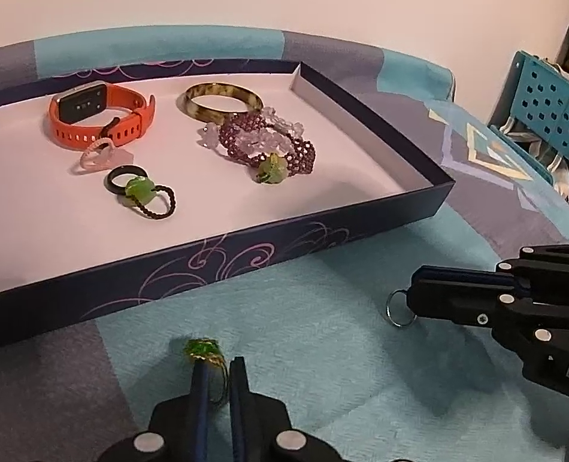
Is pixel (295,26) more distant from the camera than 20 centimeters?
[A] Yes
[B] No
A
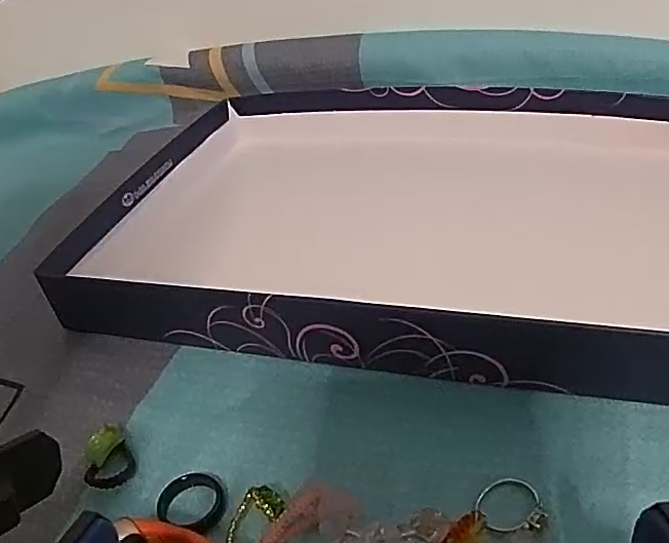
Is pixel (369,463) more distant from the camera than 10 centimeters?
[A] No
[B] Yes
B
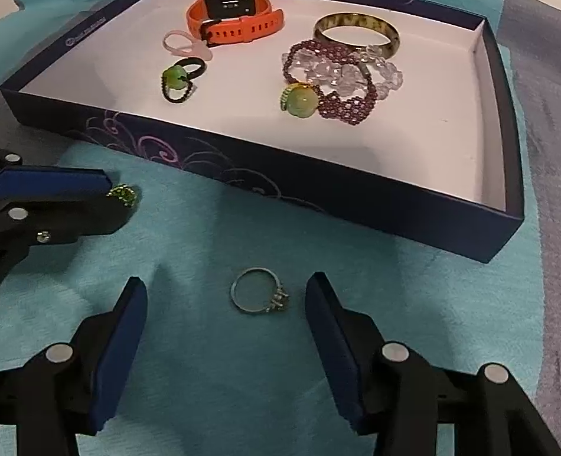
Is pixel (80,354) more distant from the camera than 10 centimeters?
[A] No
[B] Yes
A
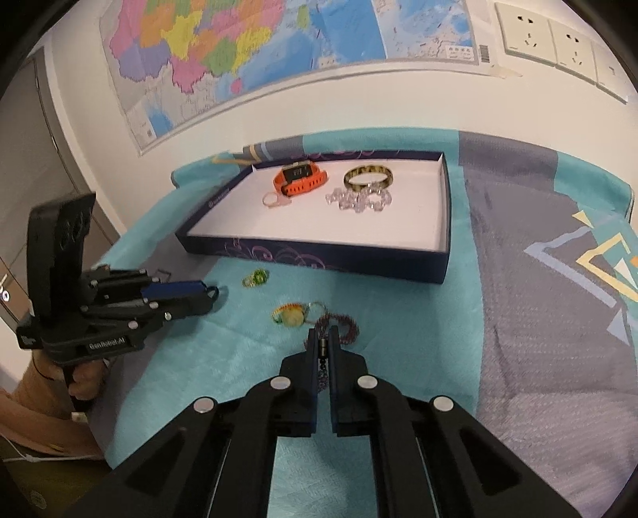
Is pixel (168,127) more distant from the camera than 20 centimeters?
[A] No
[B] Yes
B
